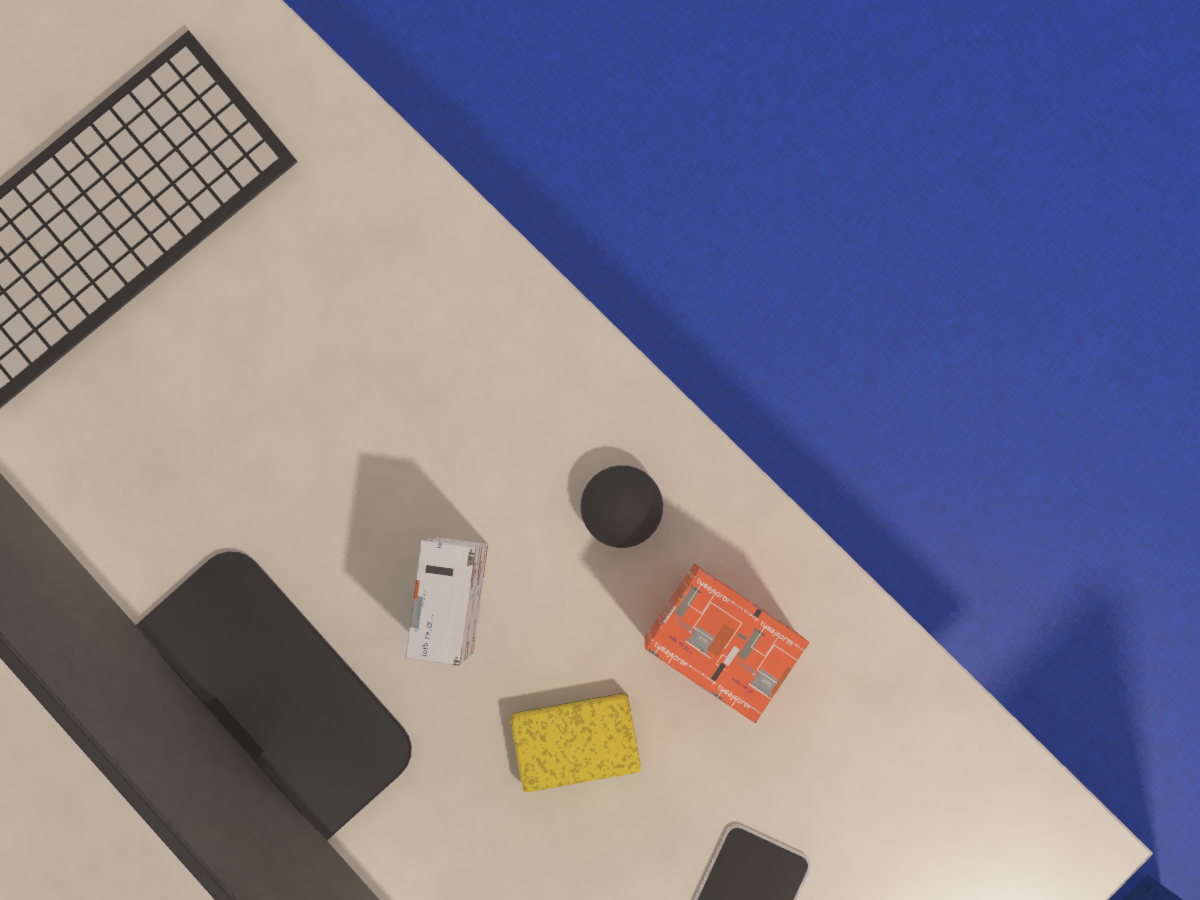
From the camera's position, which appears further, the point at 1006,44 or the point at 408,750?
the point at 1006,44

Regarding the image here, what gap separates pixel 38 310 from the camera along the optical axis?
2038 mm

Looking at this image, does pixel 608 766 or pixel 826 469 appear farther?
pixel 826 469

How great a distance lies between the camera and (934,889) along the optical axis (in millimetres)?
2036

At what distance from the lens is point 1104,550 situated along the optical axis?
2.71 meters

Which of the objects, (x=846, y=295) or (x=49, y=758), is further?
(x=846, y=295)

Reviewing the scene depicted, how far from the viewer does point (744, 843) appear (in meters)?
2.03

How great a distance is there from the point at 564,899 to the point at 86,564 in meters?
0.45

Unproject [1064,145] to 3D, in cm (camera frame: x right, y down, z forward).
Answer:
(47.3, -31.0, 272.4)

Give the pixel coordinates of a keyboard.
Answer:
[123,203]

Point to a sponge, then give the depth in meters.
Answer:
[575, 742], 2.006 meters

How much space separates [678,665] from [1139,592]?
975 mm

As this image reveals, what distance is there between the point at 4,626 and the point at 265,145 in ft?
1.90

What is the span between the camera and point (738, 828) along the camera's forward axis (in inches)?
79.94

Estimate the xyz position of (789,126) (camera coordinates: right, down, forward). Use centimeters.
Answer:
(19.3, -33.0, 272.8)

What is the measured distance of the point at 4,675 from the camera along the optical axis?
2049 millimetres

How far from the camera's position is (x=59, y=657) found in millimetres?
1639

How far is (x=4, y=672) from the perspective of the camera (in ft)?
6.72

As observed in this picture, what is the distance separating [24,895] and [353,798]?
0.867 ft
